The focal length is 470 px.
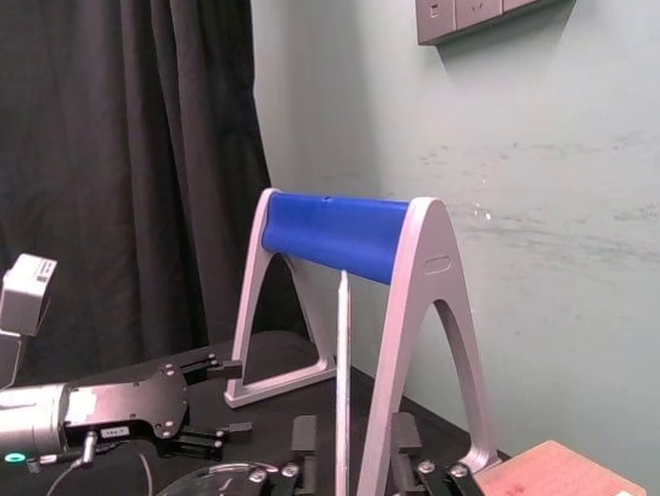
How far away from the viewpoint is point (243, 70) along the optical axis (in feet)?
3.517

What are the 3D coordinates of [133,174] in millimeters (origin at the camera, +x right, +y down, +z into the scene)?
(-428, -160, 1031)

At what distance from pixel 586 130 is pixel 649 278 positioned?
0.205 metres

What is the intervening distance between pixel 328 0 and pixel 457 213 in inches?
23.24

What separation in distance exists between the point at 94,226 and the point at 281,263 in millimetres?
459

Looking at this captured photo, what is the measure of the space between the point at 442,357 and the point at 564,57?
56.7 centimetres

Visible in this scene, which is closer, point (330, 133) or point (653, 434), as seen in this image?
point (653, 434)

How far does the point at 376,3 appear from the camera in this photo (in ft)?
3.076

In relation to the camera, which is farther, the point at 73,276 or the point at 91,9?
the point at 73,276

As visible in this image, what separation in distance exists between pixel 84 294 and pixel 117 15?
0.655 metres

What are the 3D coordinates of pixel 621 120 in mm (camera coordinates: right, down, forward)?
(358, -156, 586)

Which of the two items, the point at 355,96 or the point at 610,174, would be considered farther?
the point at 355,96

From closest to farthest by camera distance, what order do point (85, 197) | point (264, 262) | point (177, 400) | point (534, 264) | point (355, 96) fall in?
point (177, 400), point (264, 262), point (534, 264), point (355, 96), point (85, 197)

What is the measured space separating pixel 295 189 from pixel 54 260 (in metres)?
0.642

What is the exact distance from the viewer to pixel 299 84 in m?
1.241

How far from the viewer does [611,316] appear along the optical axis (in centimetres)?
62.8

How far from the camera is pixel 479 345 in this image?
2.761 ft

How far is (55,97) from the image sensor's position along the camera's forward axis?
110.0 centimetres

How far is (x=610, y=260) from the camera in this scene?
0.619 meters

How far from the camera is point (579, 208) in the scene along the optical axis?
64.7 centimetres

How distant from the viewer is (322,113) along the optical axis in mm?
1166

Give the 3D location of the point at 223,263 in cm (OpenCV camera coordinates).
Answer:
(-23.1, 3.4, 102.4)

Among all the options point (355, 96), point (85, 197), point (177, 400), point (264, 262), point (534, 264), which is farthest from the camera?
point (85, 197)
